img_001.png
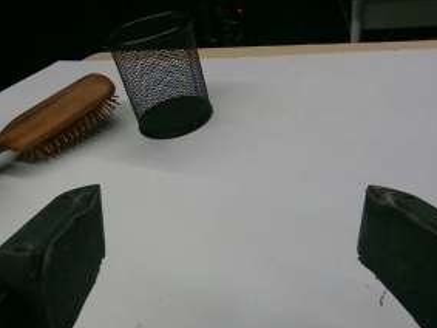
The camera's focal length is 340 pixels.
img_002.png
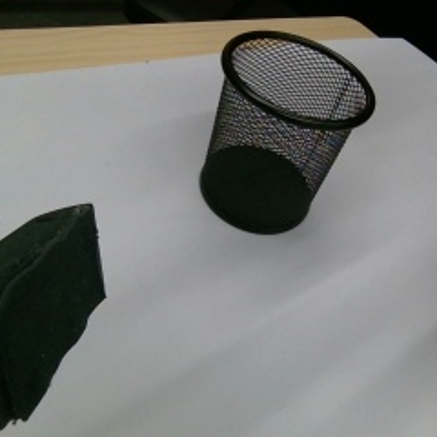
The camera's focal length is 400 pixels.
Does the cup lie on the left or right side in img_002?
right
